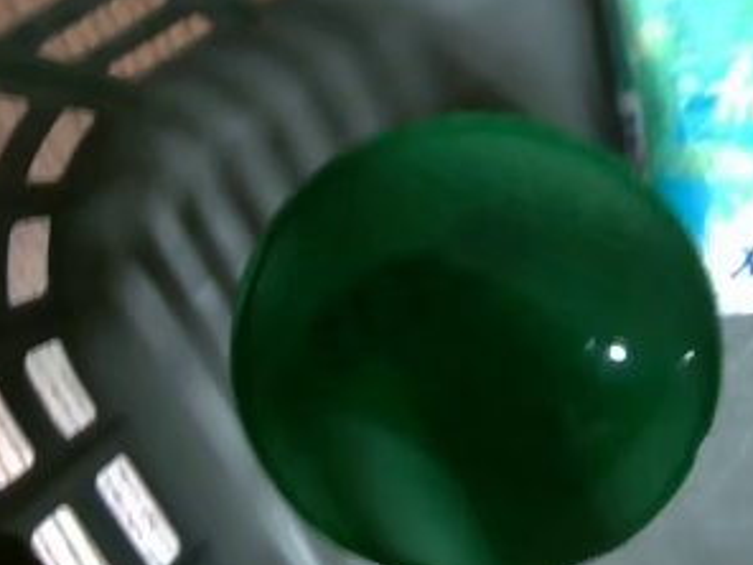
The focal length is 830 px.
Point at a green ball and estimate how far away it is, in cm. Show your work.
Position in the image: (474, 347)
Edge pixels: (260, 459), (691, 244)
Size in the image = sqrt((691 - 260)^2 + (459 - 244)^2) = 482 px
True size: about 6.4 cm
Depth = focal length * true size / size in the image = 830 * 6.4 / 482 = 11.0 cm
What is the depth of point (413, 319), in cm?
10.9
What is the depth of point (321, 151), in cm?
18.8
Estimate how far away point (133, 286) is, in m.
0.192
